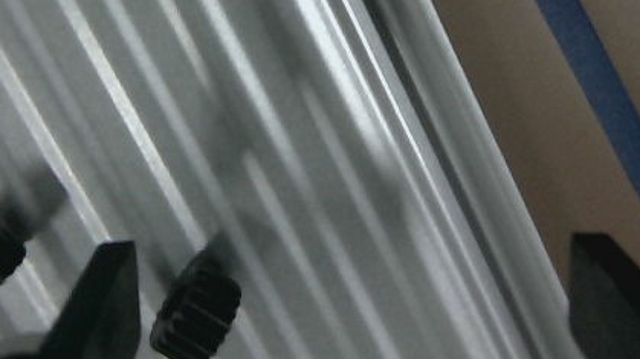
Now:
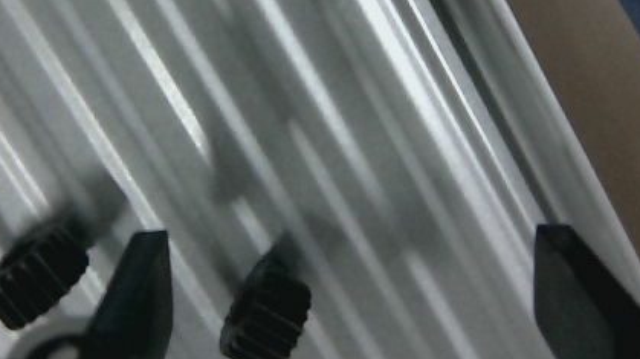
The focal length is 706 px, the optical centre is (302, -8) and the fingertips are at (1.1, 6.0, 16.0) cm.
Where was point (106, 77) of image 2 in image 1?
[51, 73]
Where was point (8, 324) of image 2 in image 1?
out of view
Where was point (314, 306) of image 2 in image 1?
[244, 304]
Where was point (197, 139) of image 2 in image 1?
[138, 138]
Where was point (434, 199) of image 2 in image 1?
[365, 203]
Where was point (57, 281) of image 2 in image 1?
out of view
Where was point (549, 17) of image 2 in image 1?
[480, 36]
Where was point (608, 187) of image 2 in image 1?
[529, 197]
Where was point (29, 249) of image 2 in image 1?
out of view
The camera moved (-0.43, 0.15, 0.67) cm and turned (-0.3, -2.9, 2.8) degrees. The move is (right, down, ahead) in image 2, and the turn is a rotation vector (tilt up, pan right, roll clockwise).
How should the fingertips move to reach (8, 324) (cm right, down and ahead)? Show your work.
Match in image 1: out of view, so can't triangulate
Depth: about 14.7 cm
Right of the camera = (x - centre x) * depth / focal length = (8 - 302) * 14.7 / 706 = -6.1 cm
Down from the camera = (y - centre y) * depth / focal length = (324 - (-8)) * 14.7 / 706 = 6.9 cm
Offset = (right, down, depth) - fingertips = (-6.1, 6.9, 14.7) - (1.1, 6.0, 16.0) = (-7.2, 0.9, -1.3) cm
Between the fingers? no
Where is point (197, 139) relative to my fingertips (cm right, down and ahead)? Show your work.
Match in image 1: (138, 138)
Lens distortion: small
Without the rotation = (138, 138) rotated by (0.3, 2.9, -2.8) degrees = (183, 140)
Parallax in x = 183 - 197 = -14 px
Pixels from centre = 183 - 302 = -119 px
Depth = (focal length * move right - pixels from centre * move ahead) / parallax = (706 * (-0.43) - (-119) * 0.67) / (-14) = (-303.58 - (-79.73)) / (-14) = -223.85 / (-14) = 16.0 cm
Right of the camera = (x - centre x) * depth / focal length = (197 - 302) * 16.0 / 706 = -2.4 cm
Down from the camera = (y - centre y) * depth / focal length = (139 - (-8)) * 16.0 / 706 = 3.3 cm
Offset = (right, down, depth) - fingertips = (-2.4, 3.3, 16.0) - (1.1, 6.0, 16.0) = (-3.5, -2.7, 0.0) cm
Between the fingers? no
